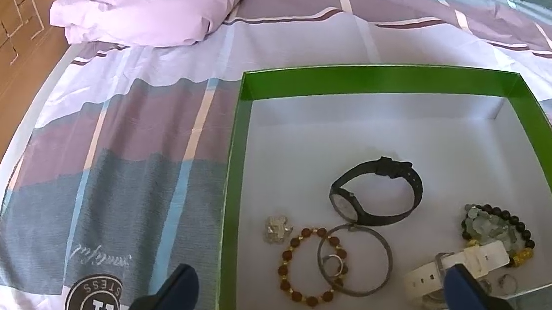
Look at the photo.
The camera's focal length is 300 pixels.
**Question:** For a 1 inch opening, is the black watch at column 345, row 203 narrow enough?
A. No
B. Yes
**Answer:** A.

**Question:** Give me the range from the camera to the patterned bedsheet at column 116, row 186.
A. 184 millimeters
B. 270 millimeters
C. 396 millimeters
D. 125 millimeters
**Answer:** B.

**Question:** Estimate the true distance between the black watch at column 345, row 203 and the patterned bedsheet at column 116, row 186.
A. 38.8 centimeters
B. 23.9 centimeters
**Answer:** B.

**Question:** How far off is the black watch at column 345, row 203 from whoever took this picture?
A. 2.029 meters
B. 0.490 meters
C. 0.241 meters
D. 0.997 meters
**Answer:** C.

